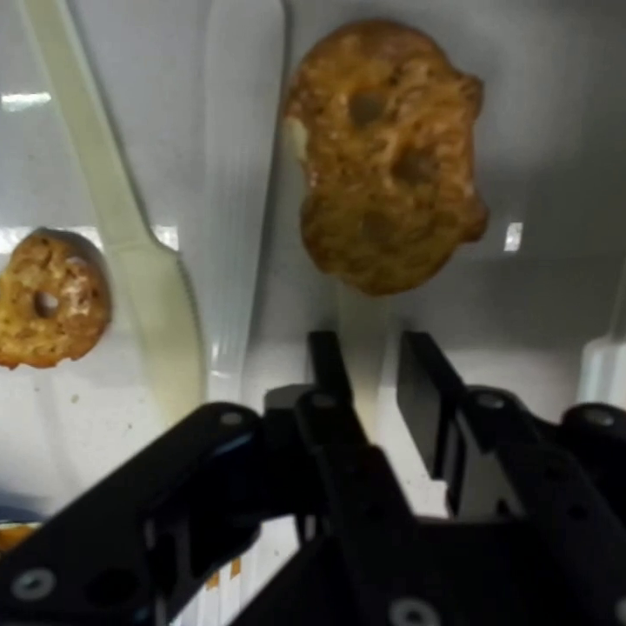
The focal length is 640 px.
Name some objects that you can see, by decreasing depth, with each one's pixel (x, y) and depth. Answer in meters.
1. pale plastic knife: [148, 277], 0.166 m
2. brown cereal piece: [380, 120], 0.132 m

